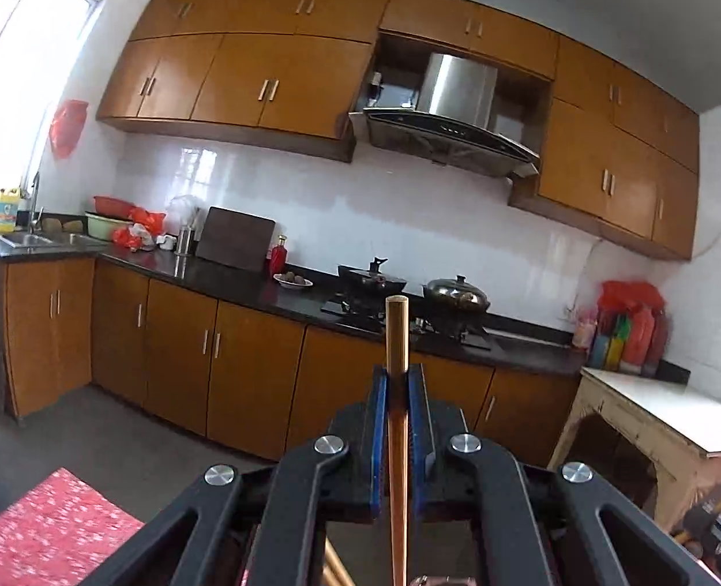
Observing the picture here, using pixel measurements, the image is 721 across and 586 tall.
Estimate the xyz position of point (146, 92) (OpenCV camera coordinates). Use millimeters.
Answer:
(-1235, -1091, 1489)

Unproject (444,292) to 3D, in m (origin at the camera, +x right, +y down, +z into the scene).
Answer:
(0.360, -0.003, 1.504)

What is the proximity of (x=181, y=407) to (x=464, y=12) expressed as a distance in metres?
2.338

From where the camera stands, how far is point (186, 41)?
1.439 meters

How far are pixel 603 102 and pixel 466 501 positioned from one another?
6.586 ft

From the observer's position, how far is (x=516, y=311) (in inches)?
72.14

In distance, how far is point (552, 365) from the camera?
1327mm

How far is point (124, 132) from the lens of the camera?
186.4 centimetres

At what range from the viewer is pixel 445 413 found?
0.093m

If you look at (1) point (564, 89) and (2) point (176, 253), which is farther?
(2) point (176, 253)

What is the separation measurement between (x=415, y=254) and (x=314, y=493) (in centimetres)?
182.3

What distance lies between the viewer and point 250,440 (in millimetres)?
1429

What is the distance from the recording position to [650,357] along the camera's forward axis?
1.437 metres

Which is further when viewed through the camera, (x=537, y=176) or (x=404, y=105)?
(x=404, y=105)

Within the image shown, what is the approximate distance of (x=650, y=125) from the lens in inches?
50.88

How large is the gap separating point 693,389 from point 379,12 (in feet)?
8.095

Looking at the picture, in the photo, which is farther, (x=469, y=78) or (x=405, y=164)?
(x=405, y=164)

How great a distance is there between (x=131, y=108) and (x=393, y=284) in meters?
1.763

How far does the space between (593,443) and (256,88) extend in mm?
2287

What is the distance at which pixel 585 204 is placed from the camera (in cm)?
138.7

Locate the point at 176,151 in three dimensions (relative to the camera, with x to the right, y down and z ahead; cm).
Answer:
(-118.1, -86.9, 189.7)
